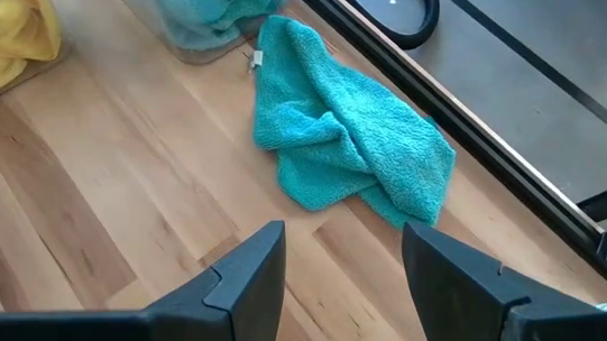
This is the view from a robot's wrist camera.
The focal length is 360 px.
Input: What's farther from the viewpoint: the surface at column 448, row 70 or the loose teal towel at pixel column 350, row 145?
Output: surface at column 448, row 70
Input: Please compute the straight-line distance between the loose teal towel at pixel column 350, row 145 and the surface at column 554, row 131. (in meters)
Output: 1.516
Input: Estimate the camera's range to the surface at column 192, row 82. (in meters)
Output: 0.388
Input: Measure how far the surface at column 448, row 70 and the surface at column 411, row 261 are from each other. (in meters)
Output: 1.630
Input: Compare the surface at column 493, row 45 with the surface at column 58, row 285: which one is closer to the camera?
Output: surface at column 58, row 285
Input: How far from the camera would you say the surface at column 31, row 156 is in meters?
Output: 0.340
